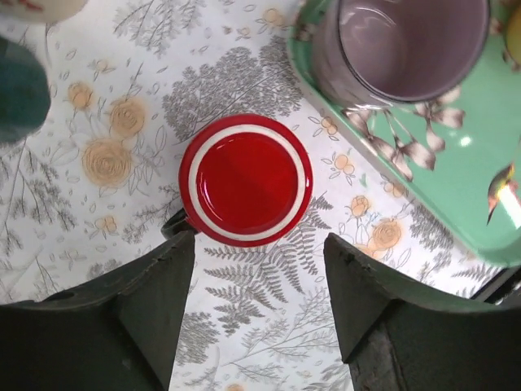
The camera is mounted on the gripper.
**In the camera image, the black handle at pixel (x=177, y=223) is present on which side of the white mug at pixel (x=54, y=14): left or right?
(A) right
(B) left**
(A) right

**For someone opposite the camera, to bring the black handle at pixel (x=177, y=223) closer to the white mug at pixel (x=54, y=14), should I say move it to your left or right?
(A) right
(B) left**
(A) right

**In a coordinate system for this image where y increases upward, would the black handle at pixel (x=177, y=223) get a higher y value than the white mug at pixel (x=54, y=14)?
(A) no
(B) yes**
(A) no

